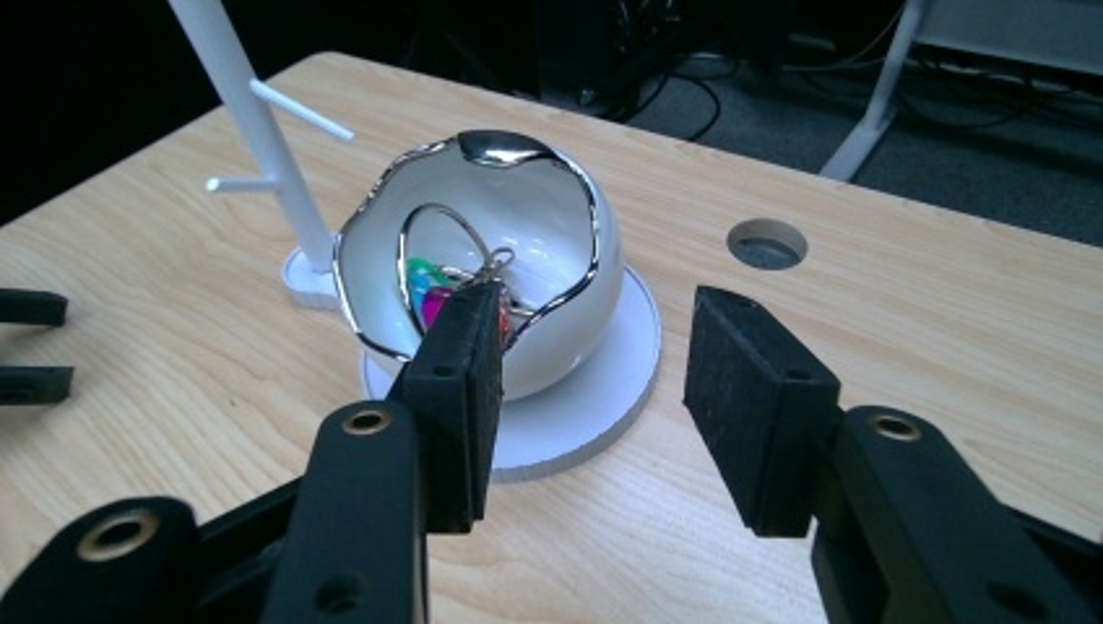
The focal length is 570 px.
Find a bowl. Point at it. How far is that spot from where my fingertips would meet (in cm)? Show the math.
Where the fingertips would meet: pixel (595, 344), depth ~ 11.2 cm
Bowl: pixel (485, 209), depth ~ 30.8 cm
Forward = object depth - fingertip depth = 30.8 - 11.2 = 19.6 cm
Right of the fingertips ~ -4.4 cm
Down from the fingertips ~ -6.2 cm
Distance = sqrt(forward**2 + right**2 + down**2) = sqrt(19.6**2 + (-4.4)**2 + (-6.2)**2) = 21.0 cm
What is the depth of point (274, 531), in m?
0.066
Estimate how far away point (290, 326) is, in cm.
36.0
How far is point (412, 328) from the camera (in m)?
0.283
